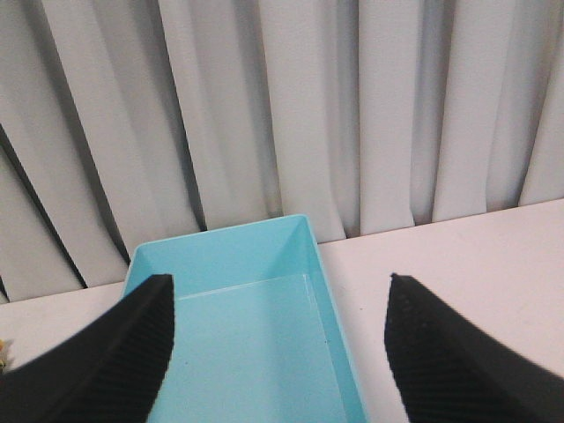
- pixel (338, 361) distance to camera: 17.6 inches
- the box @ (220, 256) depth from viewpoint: 24.1 inches
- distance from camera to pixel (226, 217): 25.4 inches
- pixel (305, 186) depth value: 25.3 inches
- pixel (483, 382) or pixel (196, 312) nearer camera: pixel (483, 382)
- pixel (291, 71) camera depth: 21.0 inches
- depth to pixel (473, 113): 23.9 inches
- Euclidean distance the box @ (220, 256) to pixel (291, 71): 10.5 inches
